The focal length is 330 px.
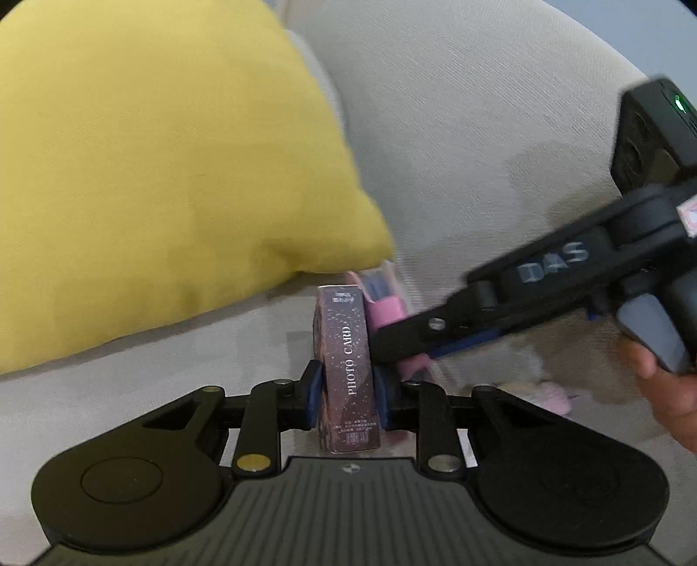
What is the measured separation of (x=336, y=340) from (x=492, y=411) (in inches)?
3.13

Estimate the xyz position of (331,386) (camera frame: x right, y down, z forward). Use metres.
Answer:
(-0.009, 0.039, 0.133)

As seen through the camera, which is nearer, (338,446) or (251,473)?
(251,473)

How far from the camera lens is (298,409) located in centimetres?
9.8

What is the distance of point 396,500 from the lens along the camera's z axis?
0.161 feet

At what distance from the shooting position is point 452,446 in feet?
0.218

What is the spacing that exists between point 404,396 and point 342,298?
0.062 m

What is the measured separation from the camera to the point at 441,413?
0.277ft

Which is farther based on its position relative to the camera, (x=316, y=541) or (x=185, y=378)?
(x=185, y=378)

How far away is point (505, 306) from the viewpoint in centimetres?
9.6

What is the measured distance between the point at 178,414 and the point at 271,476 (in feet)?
0.129

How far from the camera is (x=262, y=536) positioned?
0.130ft

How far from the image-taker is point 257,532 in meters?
0.040

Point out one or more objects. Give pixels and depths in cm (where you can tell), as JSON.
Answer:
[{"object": "sofa seat", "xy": [130, 400]}, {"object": "dark purple box", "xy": [345, 348], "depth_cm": 14.3}, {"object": "pink snap-button case", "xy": [385, 311]}, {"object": "large yellow cushion", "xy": [152, 173]}]

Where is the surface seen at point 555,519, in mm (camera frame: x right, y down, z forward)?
(35, 39, 37)

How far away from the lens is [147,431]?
2.43 inches

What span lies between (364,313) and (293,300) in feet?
0.289
